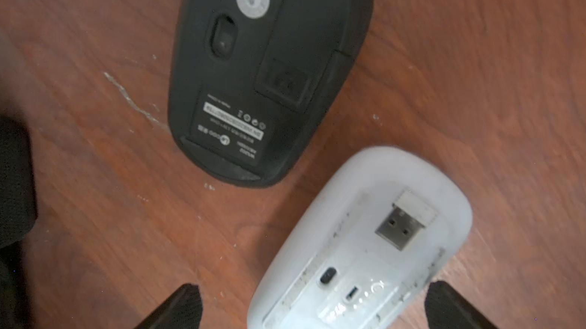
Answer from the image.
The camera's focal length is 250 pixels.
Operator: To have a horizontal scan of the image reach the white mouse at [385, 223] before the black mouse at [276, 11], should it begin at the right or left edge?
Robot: right
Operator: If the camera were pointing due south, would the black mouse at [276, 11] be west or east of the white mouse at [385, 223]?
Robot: east
